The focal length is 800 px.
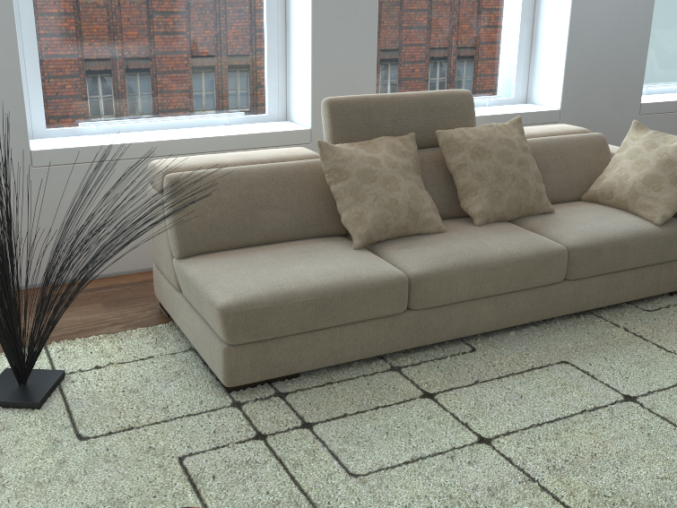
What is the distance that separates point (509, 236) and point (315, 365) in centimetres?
108

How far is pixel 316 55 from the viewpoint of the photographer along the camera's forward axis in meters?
4.19

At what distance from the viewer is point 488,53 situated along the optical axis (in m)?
5.09

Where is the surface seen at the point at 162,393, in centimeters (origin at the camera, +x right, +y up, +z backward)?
(-63, -51, -286)

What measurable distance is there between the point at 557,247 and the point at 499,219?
35 cm

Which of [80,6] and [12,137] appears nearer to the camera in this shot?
[12,137]

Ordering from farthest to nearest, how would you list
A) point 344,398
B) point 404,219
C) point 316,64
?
point 316,64
point 404,219
point 344,398

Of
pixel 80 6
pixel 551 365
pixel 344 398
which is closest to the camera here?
pixel 344 398

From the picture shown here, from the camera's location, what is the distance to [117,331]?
11.2 feet

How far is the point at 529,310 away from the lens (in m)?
3.41

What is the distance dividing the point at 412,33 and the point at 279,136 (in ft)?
3.86

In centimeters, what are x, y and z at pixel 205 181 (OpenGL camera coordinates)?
(-54, 30, -324)

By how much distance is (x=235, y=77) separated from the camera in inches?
172

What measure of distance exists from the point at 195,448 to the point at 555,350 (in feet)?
5.03

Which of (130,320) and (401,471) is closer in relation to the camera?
(401,471)

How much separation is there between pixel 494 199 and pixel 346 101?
80 cm

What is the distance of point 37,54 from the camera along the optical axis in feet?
12.7

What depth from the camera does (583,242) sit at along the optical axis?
11.4 ft

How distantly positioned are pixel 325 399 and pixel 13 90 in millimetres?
2038

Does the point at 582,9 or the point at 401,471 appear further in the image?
the point at 582,9

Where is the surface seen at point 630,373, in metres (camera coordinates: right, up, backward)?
(1.12, -0.46, -3.08)

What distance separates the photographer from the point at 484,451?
2542mm

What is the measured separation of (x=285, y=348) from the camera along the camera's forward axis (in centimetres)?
290
